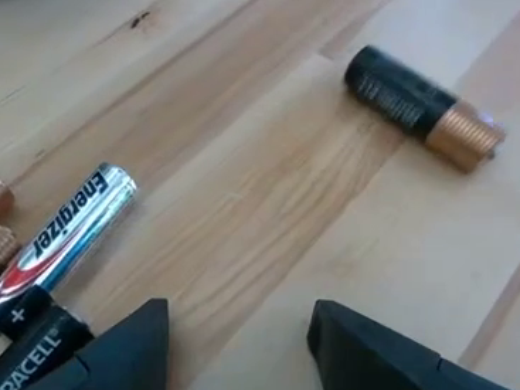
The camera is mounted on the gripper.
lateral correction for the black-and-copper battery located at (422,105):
right
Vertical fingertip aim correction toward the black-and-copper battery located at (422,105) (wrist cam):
up
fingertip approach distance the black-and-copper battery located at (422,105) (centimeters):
3.9
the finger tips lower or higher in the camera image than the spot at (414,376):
higher
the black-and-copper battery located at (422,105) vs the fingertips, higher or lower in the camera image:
higher
